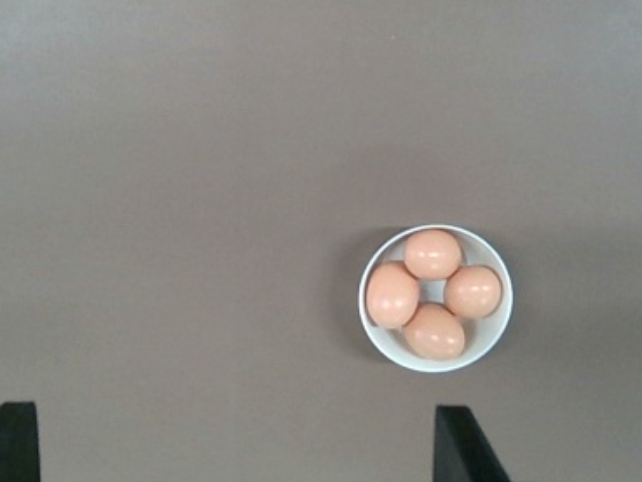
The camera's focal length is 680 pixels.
What is the forward (approach-axis) distance from the jaw tips to the bowl at x=435, y=297, in mm? Format: JSON
=> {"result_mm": 375}
Is the bowl at x=435, y=297 leftward or rightward of the gripper? Format: JSON
=> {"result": "right"}
